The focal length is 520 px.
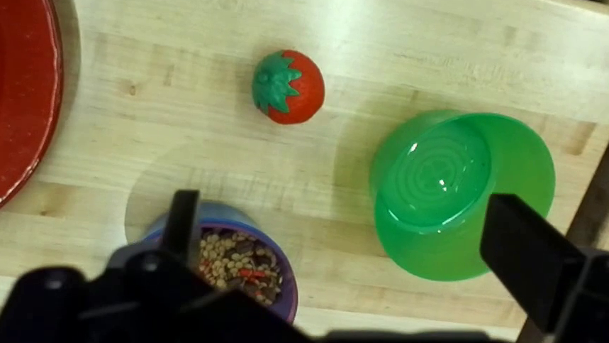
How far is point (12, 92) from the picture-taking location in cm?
29.0

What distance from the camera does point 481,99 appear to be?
1.210 ft

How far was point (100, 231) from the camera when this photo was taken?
0.350 meters

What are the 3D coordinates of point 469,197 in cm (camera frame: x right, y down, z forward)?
(11.9, 1.8, 39.4)

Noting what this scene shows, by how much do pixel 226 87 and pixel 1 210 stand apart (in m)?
0.173

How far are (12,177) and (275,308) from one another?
0.190 metres

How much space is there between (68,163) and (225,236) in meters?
0.114

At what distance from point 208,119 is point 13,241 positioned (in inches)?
6.32

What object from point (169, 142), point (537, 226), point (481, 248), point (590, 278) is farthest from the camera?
point (169, 142)

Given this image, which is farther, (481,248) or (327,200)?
(327,200)

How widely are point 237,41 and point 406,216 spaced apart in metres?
0.176

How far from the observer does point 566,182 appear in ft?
1.342

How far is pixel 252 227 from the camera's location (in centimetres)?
32.0

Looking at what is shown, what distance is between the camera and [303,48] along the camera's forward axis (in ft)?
1.083

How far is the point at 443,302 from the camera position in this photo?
432 mm

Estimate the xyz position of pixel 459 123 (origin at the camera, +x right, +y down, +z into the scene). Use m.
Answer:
(0.105, -0.033, 0.369)

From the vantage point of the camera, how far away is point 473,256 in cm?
37.8

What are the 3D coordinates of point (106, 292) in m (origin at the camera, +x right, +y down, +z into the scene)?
(-0.042, 0.026, 0.107)

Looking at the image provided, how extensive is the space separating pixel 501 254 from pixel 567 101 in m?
0.269

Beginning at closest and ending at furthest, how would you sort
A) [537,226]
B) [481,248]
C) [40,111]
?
1. [537,226]
2. [481,248]
3. [40,111]

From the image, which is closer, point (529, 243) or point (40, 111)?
point (529, 243)

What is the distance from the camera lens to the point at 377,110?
0.357 meters

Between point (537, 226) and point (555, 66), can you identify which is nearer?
point (537, 226)
